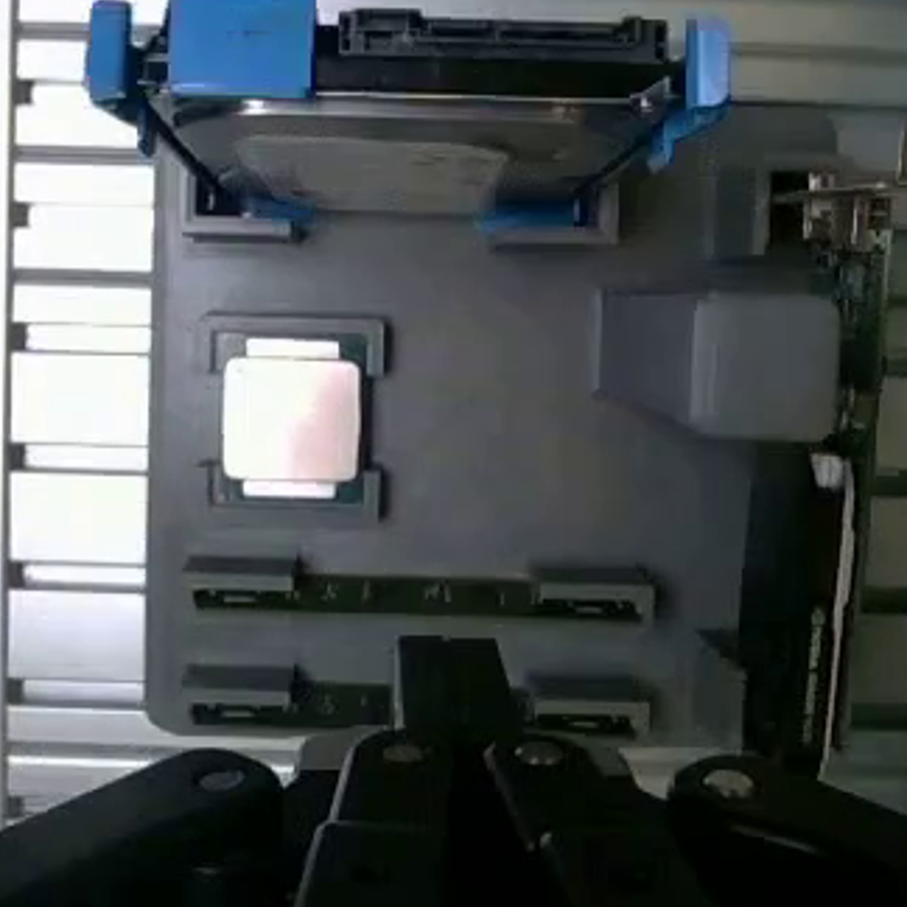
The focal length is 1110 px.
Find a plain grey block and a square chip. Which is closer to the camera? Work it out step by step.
Plain grey block: at (709, 359), depth ≈ 21.5 cm
Square chip: at (298, 421), depth ≈ 34.0 cm
Compare the depths: 21.5 < 34.0
Closer to the camera: plain grey block
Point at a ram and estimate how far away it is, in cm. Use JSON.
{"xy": [418, 594], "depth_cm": 35.4}
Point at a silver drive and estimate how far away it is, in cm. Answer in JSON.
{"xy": [407, 152], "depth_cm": 23.9}
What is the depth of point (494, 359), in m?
0.352
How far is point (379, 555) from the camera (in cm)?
35.5
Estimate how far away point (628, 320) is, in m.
0.305
